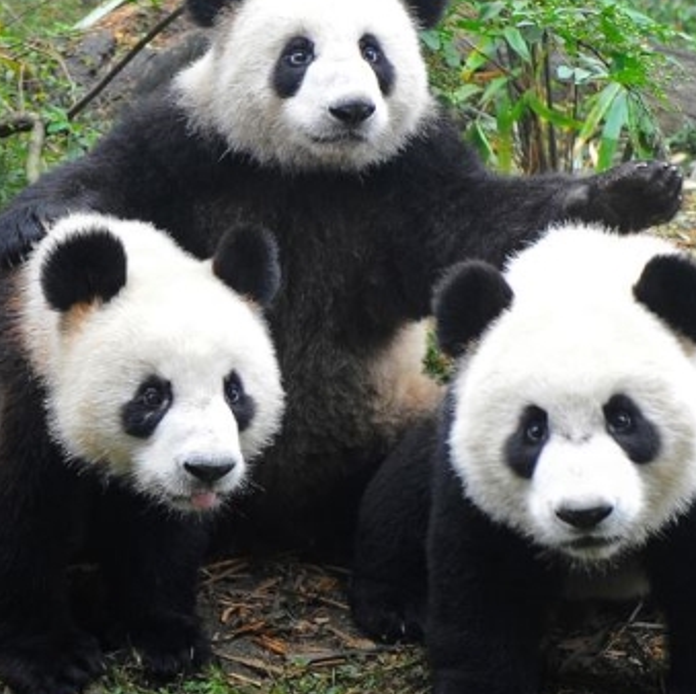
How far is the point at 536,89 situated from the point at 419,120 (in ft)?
5.92

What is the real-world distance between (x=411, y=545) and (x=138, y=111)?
5.06 ft

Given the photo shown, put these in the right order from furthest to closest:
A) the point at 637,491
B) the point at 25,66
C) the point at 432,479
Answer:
1. the point at 25,66
2. the point at 432,479
3. the point at 637,491

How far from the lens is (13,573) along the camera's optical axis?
4265mm

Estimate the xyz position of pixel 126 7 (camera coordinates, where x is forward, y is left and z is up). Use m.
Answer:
(8.68, 1.11, 1.70)

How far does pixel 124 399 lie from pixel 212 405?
0.21 meters

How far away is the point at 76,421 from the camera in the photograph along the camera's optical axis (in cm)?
413

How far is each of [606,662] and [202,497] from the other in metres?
1.13

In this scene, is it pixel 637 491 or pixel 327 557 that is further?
pixel 327 557

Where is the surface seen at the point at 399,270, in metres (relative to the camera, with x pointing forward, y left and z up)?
(5.05, -0.15, 0.22)

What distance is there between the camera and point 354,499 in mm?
5181

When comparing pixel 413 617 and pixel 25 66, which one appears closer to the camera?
pixel 413 617

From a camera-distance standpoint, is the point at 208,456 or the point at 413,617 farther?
the point at 413,617

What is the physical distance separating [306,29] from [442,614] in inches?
67.6

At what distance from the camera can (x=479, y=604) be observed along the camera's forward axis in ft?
13.3

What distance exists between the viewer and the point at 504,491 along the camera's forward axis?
3.86 metres

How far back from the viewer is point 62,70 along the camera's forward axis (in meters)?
7.34

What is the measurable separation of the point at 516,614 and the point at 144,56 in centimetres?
488

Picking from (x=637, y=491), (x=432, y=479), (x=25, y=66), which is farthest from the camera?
(x=25, y=66)

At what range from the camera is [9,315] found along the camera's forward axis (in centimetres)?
444

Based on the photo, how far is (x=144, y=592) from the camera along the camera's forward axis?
4.53 metres

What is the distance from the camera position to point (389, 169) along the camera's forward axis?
16.4 ft

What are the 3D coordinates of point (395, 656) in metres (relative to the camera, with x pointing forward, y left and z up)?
(4.52, -0.12, -0.80)
